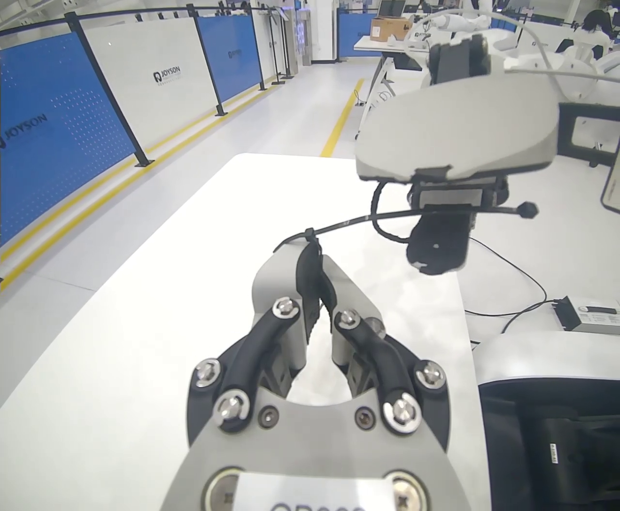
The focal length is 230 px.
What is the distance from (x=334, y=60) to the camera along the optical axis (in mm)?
5202

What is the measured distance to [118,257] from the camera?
1325 mm

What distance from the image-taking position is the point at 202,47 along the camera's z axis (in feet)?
7.94

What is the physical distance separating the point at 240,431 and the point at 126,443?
12.41 inches

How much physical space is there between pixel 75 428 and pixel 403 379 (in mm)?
402

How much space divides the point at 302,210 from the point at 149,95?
8.251 ft

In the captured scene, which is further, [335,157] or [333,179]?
[335,157]

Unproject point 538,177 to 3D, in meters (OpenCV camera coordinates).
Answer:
(1.713, -0.601, 1.673)

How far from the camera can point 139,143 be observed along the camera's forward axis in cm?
202.7

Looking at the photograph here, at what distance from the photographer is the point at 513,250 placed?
1.21 metres

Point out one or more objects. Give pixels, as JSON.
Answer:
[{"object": "zip tie", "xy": [352, 222]}]

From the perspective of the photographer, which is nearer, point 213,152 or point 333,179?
point 333,179

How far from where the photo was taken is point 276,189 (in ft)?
1.90

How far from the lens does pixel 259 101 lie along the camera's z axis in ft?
11.03

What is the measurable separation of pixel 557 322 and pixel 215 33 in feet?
13.18

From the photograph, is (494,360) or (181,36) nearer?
(494,360)

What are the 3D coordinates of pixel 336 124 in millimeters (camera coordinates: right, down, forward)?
(235, -1485, 2590)

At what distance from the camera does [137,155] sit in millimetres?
2016
